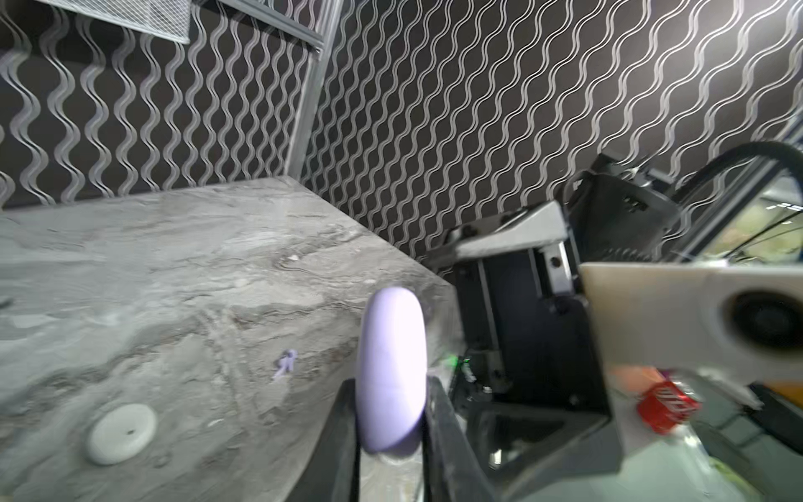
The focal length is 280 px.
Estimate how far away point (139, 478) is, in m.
0.27
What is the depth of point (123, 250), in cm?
45.9
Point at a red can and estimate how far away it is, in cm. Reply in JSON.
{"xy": [670, 401], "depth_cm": 60.2}
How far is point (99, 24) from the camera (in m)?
0.45
